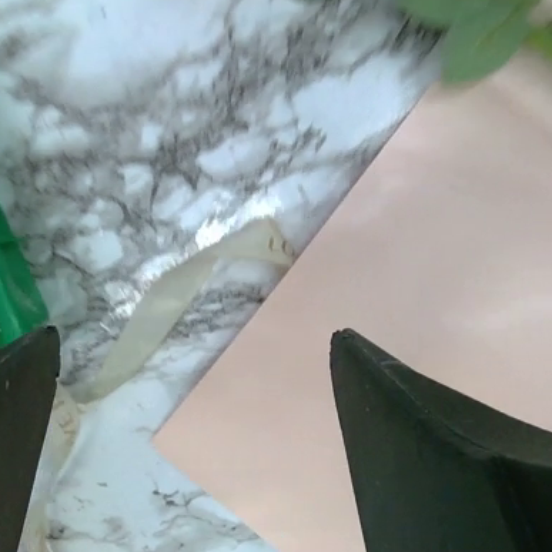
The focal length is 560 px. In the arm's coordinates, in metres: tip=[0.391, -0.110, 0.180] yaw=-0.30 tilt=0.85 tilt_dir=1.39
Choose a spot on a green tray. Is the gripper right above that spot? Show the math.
Green tray: at (2, 305)
Going straight down, the gripper lands at: (246, 294)
Offset right in the image ≈ -0.109 m
Offset up in the image ≈ -0.001 m
Image right, in the arm's axes = (cos(yaw), sin(yaw)) = (cos(-0.30), sin(-0.30)) = (0.955, -0.296)
Image up, in the arm's axes = (-sin(yaw), cos(yaw)) = (0.296, 0.955)
Move = offset right * image right + offset up * image up = -0.109 * (0.955, -0.296) + (-0.001) * (0.296, 0.955) = (-0.104, 0.031) m
Target = tip + move = (0.391, -0.110) + (-0.104, 0.031) = (0.287, -0.079) m
Distance to move = sqrt((-0.104)^2 + 0.031^2) = 0.109 m
Lined up (within 0.02 m)? 0.109 >= 0.02, so no
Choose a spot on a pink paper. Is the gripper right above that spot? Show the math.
Pink paper: at (495, 250)
Going straight down, the gripper lands at: (246, 294)
Offset right in the image ≈ 0.130 m
Offset up in the image ≈ 0.023 m
Image right, in the arm's axes = (cos(yaw), sin(yaw)) = (cos(-0.30), sin(-0.30)) = (0.955, -0.296)
Image up, in the arm's axes = (-sin(yaw), cos(yaw)) = (0.296, 0.955)
Move = offset right * image right + offset up * image up = 0.130 * (0.955, -0.296) + 0.023 * (0.296, 0.955) = (0.131, -0.017) m
Target = tip + move = (0.391, -0.110) + (0.131, -0.017) = (0.522, -0.127) m
Distance to move = sqrt(0.131^2 + (-0.017)^2) = 0.132 m
Lined up (within 0.02 m)? 0.132 >= 0.02, so no
